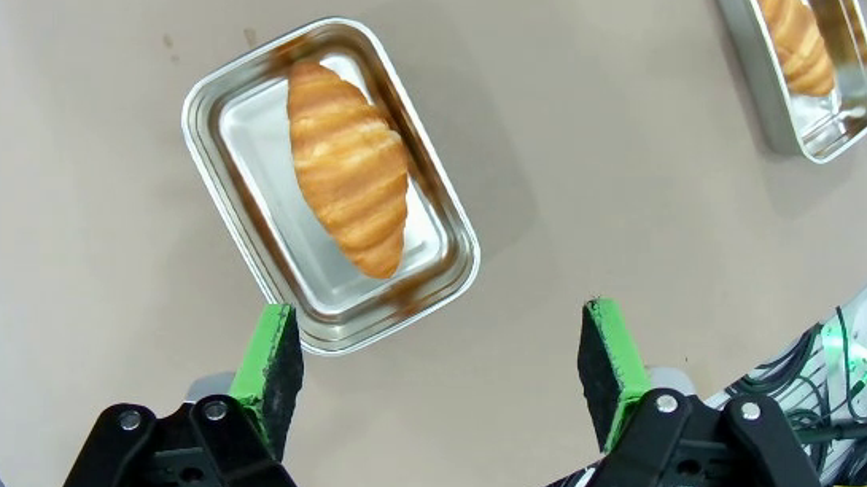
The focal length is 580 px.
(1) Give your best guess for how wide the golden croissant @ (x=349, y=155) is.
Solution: 68 mm
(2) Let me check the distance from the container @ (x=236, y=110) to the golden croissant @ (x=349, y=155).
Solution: 92 mm
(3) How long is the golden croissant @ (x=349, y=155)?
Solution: 123 mm
